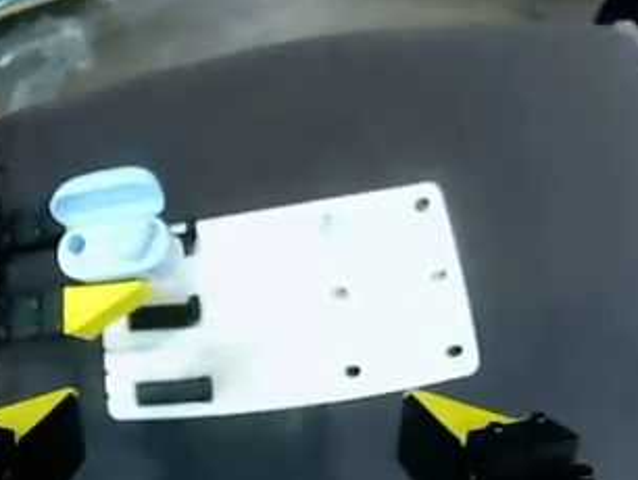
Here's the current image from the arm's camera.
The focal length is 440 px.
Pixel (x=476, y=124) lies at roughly 0.393 metres from the camera.
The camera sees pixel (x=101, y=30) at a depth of 1.379 metres.
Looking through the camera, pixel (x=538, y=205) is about 0.368 metres away.
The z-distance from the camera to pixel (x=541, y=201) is 0.369 metres.
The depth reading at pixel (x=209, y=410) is 0.315 metres.
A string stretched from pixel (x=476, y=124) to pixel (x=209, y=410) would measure 0.344 metres.
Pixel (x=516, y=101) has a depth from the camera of 0.400 metres.
